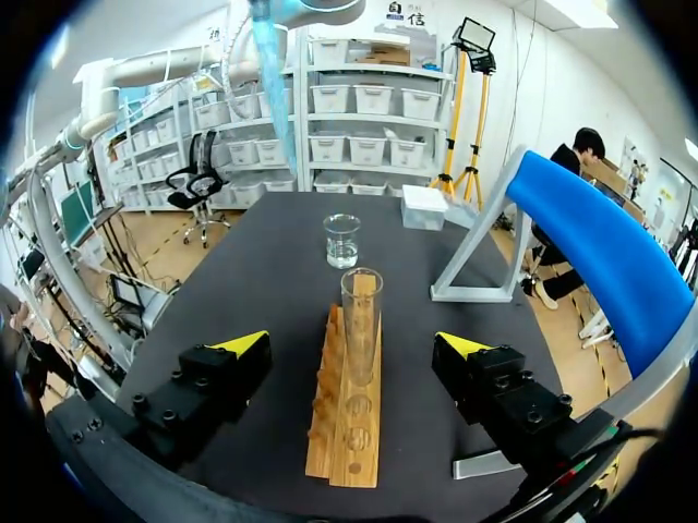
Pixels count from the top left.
How far is it from pixel (216, 333) over to pixel (390, 353)? [centimeters] Round it.
=> 26
pixel (531, 286) vs pixel (540, 192), which is further away
=> pixel (531, 286)
So is pixel (390, 353) further from the camera than 20 cm, would you say? Return a boolean.
=> True
How far away from the viewer does pixel (251, 266) sit? [centimeters] Round it.
=> 43
How far from the camera would you say pixel (458, 424) is? [centimeters] Round it.
=> 20
how far apart pixel (251, 266) and pixel (531, 286)
[centimeters] Round it.
=> 184
is the camera less than 14 cm away from pixel (216, 333)
Return a boolean.
=> False
Please determine how far apart pixel (297, 296) and pixel (458, 424) are. [centimeters] Round it.
=> 31
